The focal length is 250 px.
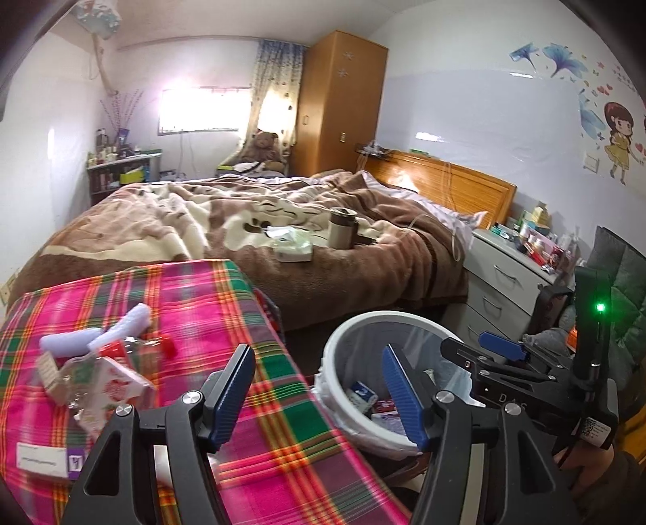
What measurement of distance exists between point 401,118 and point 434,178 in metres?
0.74

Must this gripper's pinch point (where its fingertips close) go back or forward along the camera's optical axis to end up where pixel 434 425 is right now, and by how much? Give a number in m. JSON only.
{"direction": "back", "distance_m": 0.066}

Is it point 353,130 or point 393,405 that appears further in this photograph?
point 353,130

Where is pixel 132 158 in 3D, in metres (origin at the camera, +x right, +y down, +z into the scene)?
(-1.683, -1.116, 1.528)

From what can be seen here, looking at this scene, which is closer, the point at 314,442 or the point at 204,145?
the point at 314,442

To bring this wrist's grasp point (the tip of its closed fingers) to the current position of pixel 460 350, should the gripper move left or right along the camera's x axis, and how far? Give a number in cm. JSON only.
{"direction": "right", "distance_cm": 11.4}

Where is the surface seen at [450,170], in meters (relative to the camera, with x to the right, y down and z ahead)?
(0.798, -0.693, 1.262)

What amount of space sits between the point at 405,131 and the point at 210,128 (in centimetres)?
191.9

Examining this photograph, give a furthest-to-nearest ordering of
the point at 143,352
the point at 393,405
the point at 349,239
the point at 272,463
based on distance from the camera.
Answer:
the point at 349,239
the point at 393,405
the point at 143,352
the point at 272,463

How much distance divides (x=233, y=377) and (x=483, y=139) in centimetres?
169.9

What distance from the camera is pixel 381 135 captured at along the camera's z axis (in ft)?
6.31

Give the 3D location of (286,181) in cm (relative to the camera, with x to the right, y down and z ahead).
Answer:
(-24.0, -72.1, 164.7)

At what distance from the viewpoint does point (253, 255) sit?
646mm

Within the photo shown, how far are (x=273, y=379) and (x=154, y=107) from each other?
2.86 meters

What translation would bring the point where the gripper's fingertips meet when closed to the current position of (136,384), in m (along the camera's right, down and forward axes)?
(-0.145, 0.045, 0.014)

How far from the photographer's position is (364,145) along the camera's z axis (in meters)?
1.93

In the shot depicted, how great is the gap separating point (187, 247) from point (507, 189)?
4.704ft

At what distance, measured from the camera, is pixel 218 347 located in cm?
29.3

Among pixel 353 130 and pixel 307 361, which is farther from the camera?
pixel 353 130

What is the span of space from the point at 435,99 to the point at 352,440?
2.03 metres

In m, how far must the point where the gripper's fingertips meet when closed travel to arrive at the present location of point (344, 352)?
0.27

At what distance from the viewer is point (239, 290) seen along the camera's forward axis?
0.40 m

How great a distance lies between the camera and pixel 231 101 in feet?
6.47

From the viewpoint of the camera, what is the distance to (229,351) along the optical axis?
290 mm

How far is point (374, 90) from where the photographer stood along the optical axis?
5.689ft

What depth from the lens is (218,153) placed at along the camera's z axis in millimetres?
2223

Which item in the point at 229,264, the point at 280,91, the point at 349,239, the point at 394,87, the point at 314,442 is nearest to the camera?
the point at 314,442
